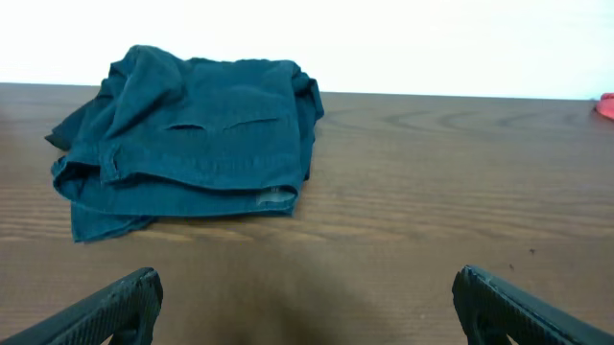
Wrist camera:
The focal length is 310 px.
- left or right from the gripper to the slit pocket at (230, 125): left
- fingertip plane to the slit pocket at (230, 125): 24.4cm
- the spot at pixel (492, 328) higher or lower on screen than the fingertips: lower
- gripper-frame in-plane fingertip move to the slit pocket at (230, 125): 8.3cm to the left, then 2.6cm down
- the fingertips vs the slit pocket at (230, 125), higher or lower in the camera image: lower
